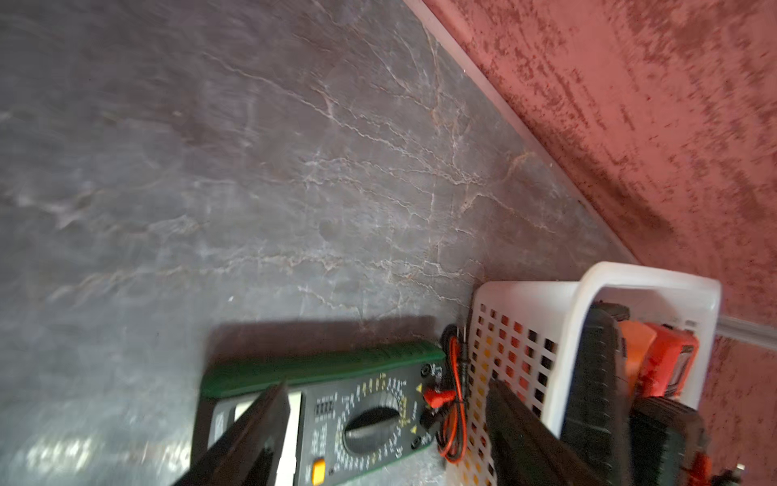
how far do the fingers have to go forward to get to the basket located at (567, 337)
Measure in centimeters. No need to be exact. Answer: 5 centimeters
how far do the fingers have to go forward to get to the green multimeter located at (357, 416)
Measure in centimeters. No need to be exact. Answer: 5 centimeters
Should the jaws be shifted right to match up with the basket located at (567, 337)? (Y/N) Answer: Y
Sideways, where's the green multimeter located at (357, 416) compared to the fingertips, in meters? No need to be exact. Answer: Left 0.02 meters
